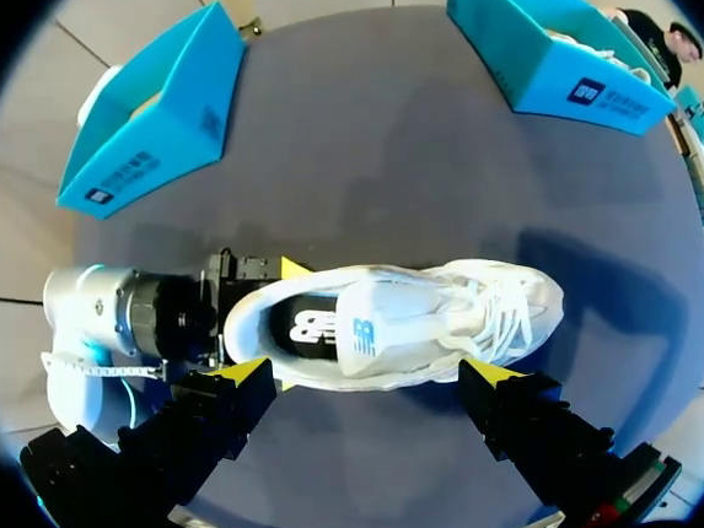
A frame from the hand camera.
[request] what is distance of the spot at (177, 93) to the camera
In centimetres, please. Answer in JSON.
[reply] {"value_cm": 19.9}
[request] Verify: the spot at (433, 344) has smaller depth from the camera than the spot at (317, 230). Answer in JSON.
[reply] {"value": true}
[request] So how far away from us is the spot at (194, 271) in this picture in centimetres? Answer in JSON.
[reply] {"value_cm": 29.5}
[request] Determine whether the spot at (417, 427) is positioned at a distance of less than 40 centimeters from the camera. Answer in JSON.
[reply] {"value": true}
[request] Is the spot at (441, 286) further away from the camera than the spot at (387, 95)? Answer in JSON.
[reply] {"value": false}
[request] Could you work out the distance between the spot at (417, 427) and the spot at (177, 93) in centimetres? Answer in JSON.
[reply] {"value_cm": 46.3}
